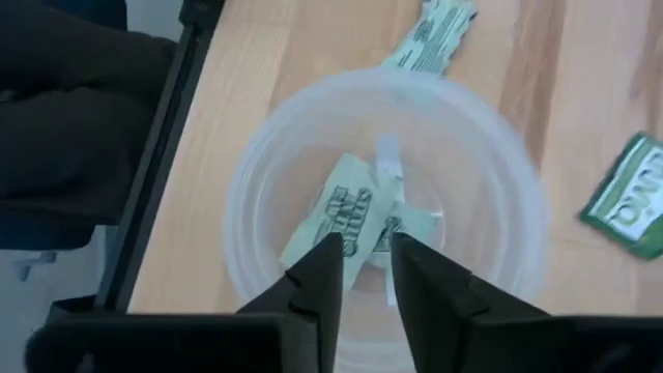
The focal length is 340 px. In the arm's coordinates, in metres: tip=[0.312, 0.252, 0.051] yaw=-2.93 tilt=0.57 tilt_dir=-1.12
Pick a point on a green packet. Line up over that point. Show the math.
Green packet: at (623, 211)
Going straight down, the gripper lands at: (371, 247)
Offset right in the picture: about 0.113 m
Offset up in the picture: about 0.016 m
Picture right, in the arm's axes = (cos(yaw), sin(yaw)) = (cos(-2.93), sin(-2.93)) = (-0.978, -0.210)
Picture up, in the arm's axes = (-sin(yaw), cos(yaw)) = (0.210, -0.978)
Move = offset right * picture right + offset up * picture up = 0.113 * (-0.978, -0.210) + 0.016 * (0.210, -0.978) = (-0.107, -0.039) m
New position = tip + move = (0.312, 0.252) + (-0.107, -0.039) = (0.205, 0.213) m
Length of the move = sqrt((-0.107)^2 + (-0.039)^2) = 0.114 m
Lined up before the move (within 0.02 m)? 0.114 >= 0.02, so no
